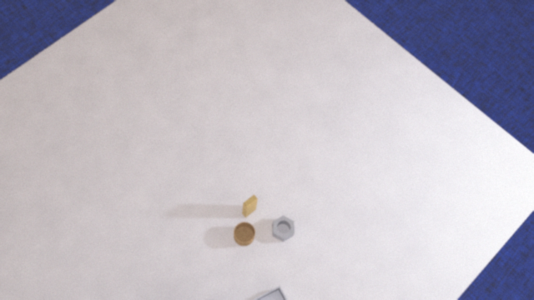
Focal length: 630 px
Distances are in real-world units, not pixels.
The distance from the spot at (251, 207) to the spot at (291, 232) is 8.6cm.
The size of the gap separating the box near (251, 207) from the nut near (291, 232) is 4.1cm.
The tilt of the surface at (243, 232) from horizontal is 0 degrees.
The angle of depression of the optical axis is 65 degrees.
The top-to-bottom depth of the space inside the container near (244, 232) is 2.2cm.
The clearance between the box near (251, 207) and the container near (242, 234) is 1.6cm.
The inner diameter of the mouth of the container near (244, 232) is 3.7cm.
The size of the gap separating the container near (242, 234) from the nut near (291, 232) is 3.3cm.
